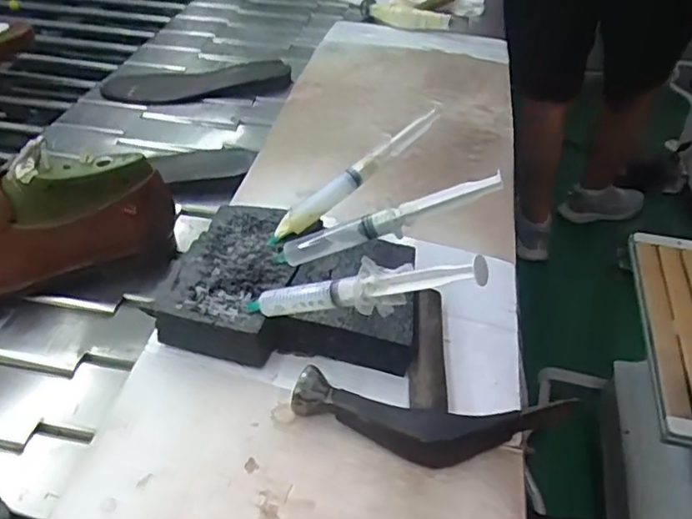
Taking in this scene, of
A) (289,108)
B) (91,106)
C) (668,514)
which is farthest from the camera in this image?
(668,514)

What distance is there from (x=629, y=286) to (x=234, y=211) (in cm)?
139.9

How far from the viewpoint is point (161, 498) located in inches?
12.82

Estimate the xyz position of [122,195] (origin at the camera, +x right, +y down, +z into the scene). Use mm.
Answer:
(-186, -53, 499)

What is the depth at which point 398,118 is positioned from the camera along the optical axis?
2.080 feet

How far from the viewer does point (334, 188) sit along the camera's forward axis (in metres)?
0.442

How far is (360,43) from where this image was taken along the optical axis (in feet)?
2.687

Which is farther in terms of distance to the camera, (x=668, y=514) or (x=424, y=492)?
(x=668, y=514)

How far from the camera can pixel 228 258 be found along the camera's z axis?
0.431 meters

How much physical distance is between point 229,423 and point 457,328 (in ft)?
0.571

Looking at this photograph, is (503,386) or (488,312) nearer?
(503,386)

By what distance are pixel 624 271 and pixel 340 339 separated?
4.504 feet

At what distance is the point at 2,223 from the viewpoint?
1.553 ft

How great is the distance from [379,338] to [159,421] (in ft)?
0.468

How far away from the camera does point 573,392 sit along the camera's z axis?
1.195 metres

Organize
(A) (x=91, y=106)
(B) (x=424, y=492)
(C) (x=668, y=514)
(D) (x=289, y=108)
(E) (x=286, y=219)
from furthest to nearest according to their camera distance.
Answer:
(C) (x=668, y=514)
(A) (x=91, y=106)
(D) (x=289, y=108)
(E) (x=286, y=219)
(B) (x=424, y=492)

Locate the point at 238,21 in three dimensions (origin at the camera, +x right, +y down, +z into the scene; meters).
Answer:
(-0.190, -0.422, 1.062)

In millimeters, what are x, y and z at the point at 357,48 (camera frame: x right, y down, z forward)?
(15, -283, 804)

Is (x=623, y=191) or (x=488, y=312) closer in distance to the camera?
(x=488, y=312)

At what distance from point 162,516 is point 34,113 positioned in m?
0.703

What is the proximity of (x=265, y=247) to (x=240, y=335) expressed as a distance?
8.5 centimetres

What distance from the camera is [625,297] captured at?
1592 mm

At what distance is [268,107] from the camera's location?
0.806 meters
